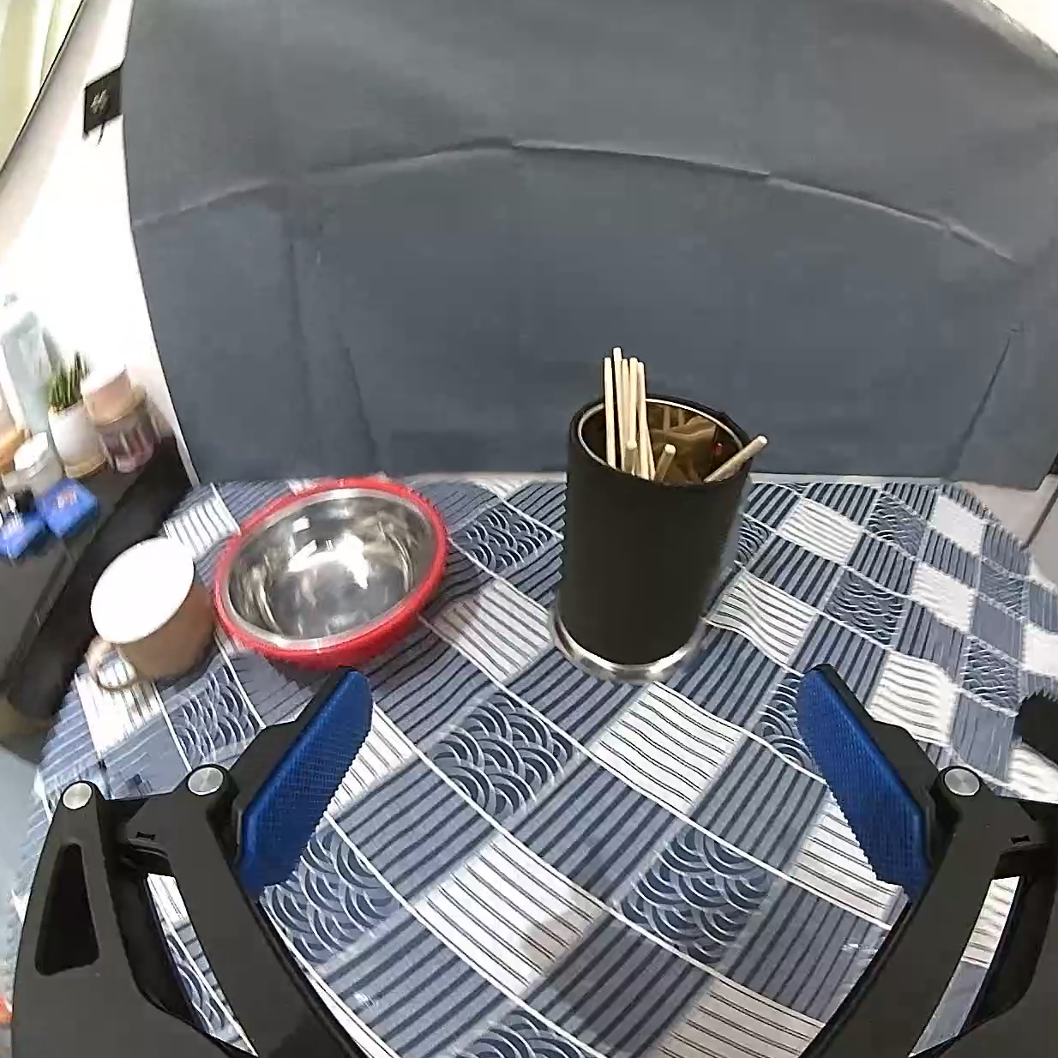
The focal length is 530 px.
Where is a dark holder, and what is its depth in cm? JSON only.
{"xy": [642, 545], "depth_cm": 28.5}
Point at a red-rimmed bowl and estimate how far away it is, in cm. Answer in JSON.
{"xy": [327, 576], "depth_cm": 37.8}
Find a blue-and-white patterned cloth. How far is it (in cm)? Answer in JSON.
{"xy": [551, 870], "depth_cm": 24.5}
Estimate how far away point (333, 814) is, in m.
0.25
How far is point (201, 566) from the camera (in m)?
0.40
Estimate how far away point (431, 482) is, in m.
0.51
